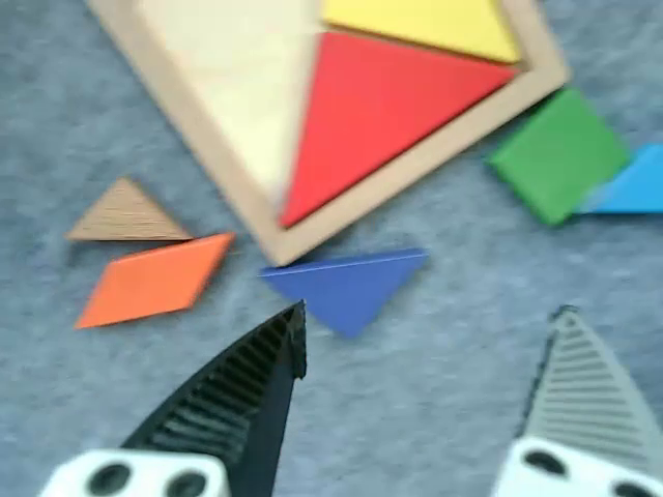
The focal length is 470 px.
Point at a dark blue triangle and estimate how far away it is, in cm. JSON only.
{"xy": [347, 291], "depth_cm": 18.2}
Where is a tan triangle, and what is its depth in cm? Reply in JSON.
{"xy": [127, 212], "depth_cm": 17.8}
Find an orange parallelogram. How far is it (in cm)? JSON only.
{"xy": [155, 280], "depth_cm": 18.5}
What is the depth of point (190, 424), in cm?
8.5
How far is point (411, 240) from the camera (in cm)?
18.4
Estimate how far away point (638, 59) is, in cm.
16.2
